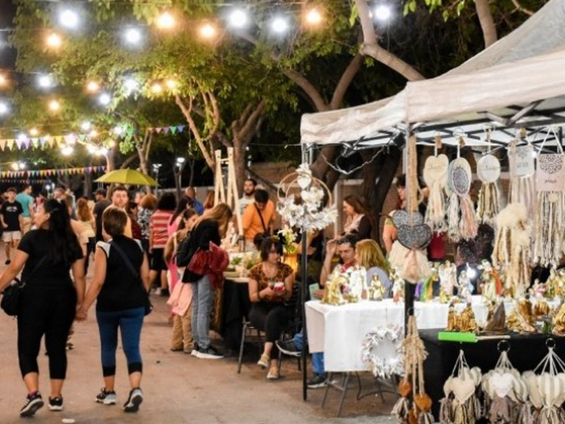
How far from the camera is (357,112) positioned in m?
7.59

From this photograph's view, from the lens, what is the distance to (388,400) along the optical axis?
8719 mm

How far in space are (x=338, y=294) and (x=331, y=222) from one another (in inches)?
50.4

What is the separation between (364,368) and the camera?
25.7 ft

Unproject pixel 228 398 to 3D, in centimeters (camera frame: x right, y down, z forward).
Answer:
(-51, 176, 889)

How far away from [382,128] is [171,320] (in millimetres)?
7767

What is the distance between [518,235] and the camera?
22.0ft

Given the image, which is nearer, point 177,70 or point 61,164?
point 177,70

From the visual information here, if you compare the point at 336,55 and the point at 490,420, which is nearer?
the point at 490,420

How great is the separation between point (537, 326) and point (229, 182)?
9.87m

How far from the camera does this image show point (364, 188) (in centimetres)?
2262

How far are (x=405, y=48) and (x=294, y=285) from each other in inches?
389

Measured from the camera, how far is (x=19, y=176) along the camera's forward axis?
2857 inches

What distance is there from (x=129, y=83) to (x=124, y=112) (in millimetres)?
7836

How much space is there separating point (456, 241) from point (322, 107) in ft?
31.7

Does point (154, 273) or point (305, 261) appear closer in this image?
point (305, 261)

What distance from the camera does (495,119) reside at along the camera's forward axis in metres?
7.23

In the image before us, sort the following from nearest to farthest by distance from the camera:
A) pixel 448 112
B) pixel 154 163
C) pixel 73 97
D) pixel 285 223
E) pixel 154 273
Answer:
pixel 448 112 → pixel 285 223 → pixel 154 273 → pixel 73 97 → pixel 154 163

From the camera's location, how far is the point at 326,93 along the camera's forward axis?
21164 mm

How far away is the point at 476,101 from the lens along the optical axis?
564 centimetres

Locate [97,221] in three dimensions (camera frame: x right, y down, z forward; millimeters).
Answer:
(-2321, 114, 11876)

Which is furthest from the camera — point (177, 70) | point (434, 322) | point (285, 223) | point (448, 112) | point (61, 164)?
point (61, 164)

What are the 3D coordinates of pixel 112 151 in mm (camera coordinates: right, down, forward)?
(-6560, -2329, 36601)
